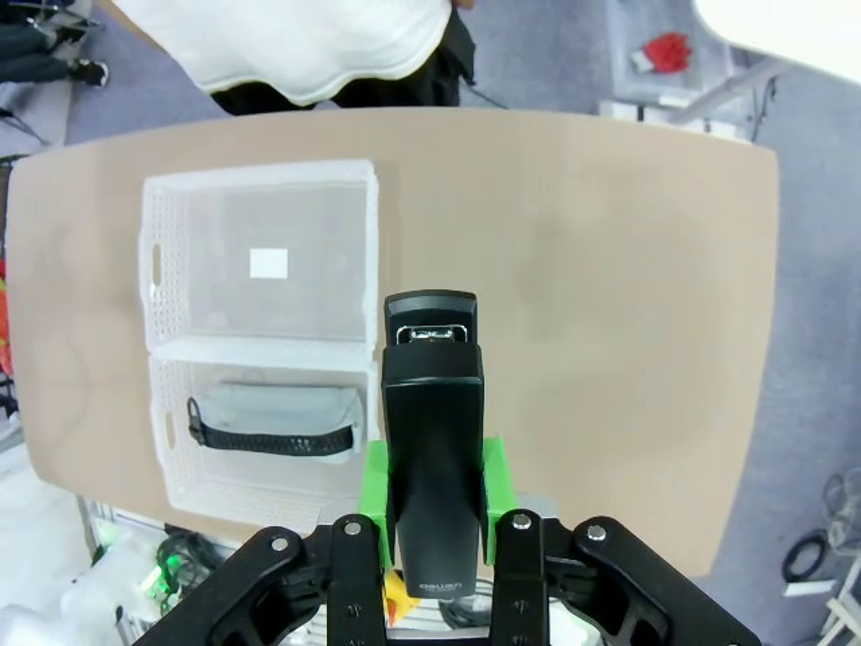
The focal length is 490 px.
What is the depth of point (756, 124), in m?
1.233
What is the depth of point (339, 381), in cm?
58.3
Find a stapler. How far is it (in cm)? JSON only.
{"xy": [431, 444], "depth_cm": 12.3}
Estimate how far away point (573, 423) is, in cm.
56.3
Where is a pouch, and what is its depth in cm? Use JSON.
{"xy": [275, 419], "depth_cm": 56.9}
